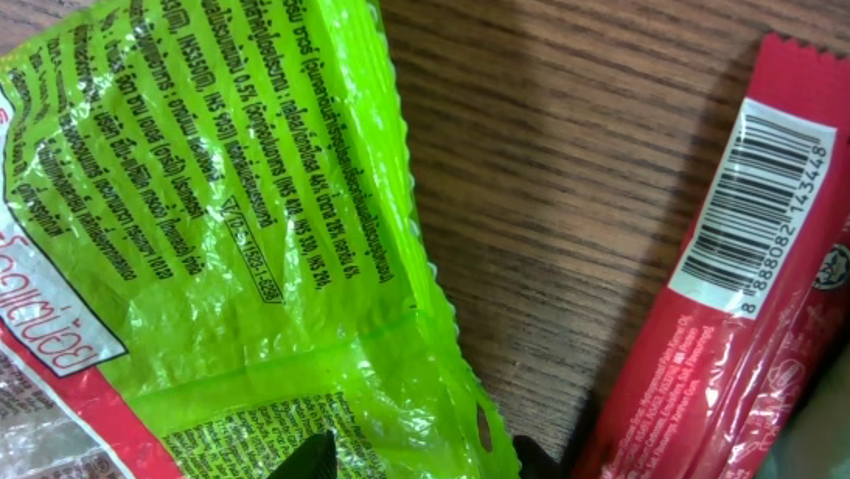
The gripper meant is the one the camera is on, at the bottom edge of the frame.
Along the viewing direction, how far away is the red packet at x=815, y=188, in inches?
Approximately 3 in.
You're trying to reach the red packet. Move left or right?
It's right for the red packet.
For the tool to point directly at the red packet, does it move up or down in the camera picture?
Nudge it up.
